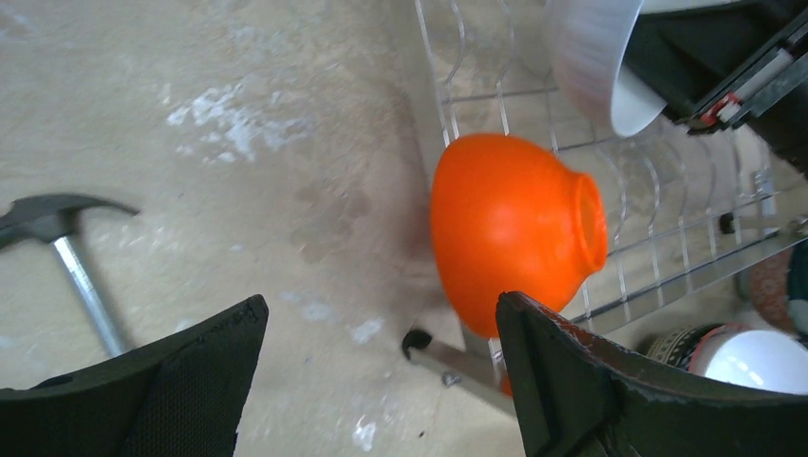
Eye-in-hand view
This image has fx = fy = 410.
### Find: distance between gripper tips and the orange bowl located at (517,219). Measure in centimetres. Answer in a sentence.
The orange bowl located at (517,219) lies roughly 6.8 cm from the fingertips.

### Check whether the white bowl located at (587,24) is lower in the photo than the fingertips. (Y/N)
N.

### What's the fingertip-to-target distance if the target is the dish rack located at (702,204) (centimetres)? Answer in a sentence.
The straight-line distance between the gripper tips and the dish rack located at (702,204) is 41.6 cm.

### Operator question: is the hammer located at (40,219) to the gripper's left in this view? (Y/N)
Y

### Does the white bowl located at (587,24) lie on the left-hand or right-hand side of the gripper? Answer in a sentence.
Relative to the gripper, the white bowl located at (587,24) is on the right.

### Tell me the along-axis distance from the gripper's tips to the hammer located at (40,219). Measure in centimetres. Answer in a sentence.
Counting only the direction the gripper points, the hammer located at (40,219) is ahead of the jaw tips by 5.0 cm.

